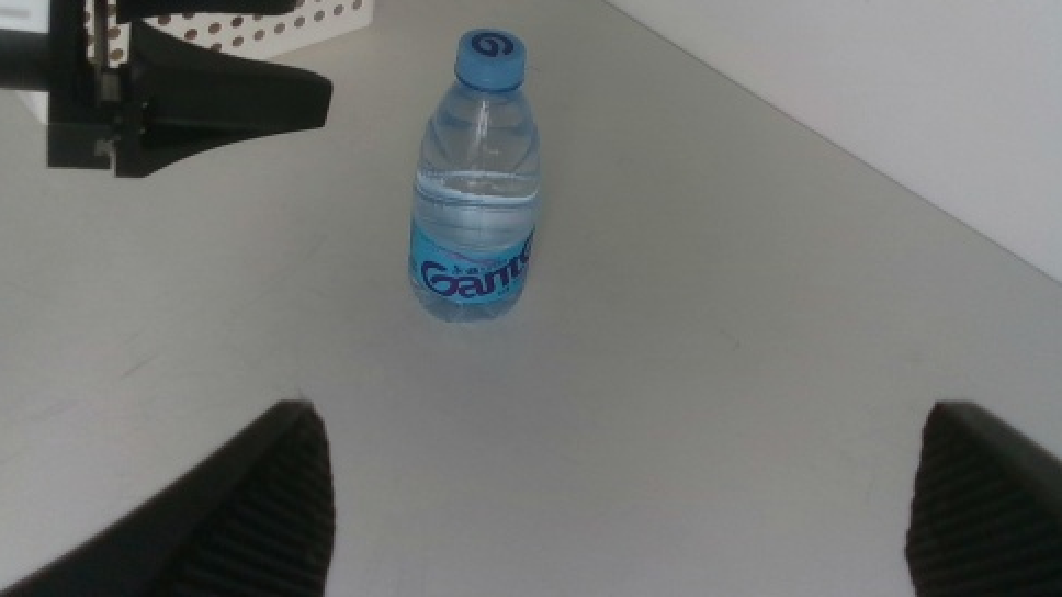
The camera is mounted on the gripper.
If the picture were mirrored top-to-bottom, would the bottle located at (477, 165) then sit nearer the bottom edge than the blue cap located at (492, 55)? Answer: no
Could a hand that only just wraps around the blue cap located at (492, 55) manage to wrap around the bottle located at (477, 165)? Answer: no
